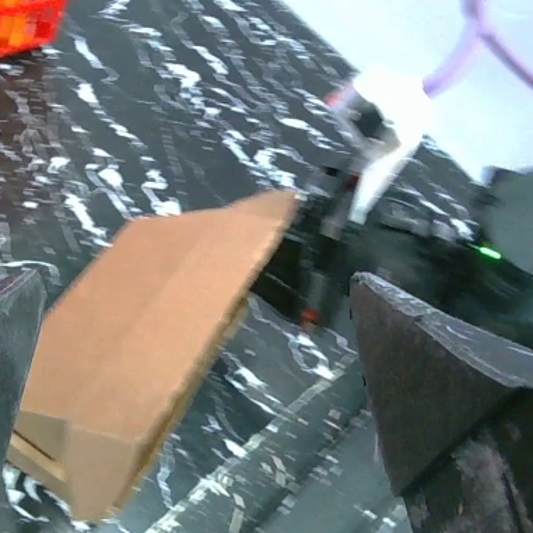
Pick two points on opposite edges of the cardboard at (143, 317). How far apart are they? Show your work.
Real span: about 19.4 cm
Endpoints: (44, 483), (208, 210)
Apparent span = sqrt((208 - 44)^2 + (483 - 210)^2) = 318 px
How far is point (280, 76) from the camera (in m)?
0.681
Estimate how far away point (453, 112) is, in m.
0.730
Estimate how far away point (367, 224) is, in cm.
31.1
